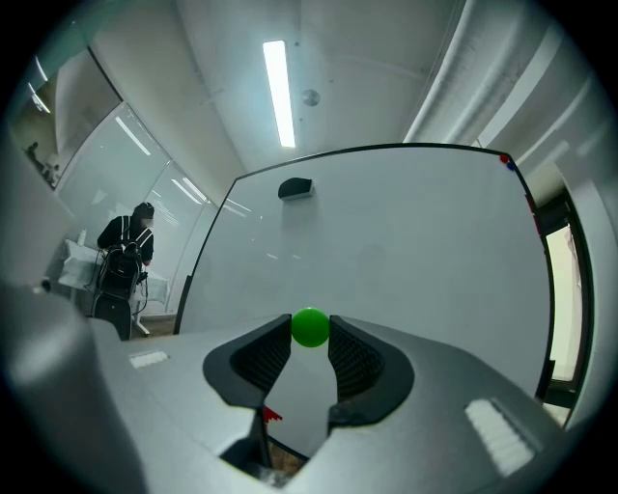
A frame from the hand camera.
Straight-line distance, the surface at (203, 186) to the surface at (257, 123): 5 ft.
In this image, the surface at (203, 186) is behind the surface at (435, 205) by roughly 7 ft.
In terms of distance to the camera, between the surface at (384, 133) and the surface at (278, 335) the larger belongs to the surface at (384, 133).
